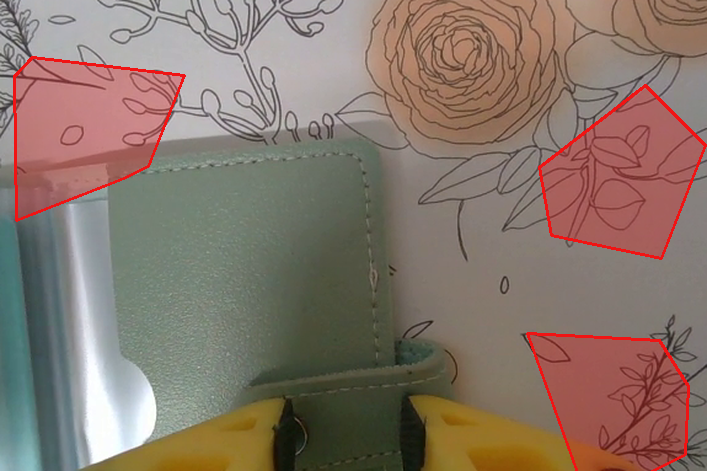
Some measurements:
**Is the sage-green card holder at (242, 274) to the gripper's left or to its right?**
That's left.

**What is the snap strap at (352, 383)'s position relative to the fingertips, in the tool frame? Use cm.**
Go 0.1 cm to the right, 0.5 cm up and 0.5 cm forward.

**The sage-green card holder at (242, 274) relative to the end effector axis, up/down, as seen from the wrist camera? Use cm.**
Moving 2.2 cm up aligns it.

